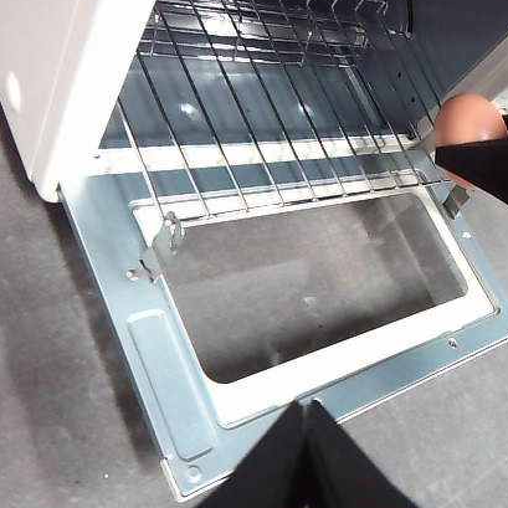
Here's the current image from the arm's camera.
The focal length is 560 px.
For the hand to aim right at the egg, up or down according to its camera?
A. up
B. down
A. up

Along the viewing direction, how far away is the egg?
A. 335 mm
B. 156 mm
A. 335 mm

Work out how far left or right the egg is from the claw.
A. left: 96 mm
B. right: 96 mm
B. right: 96 mm

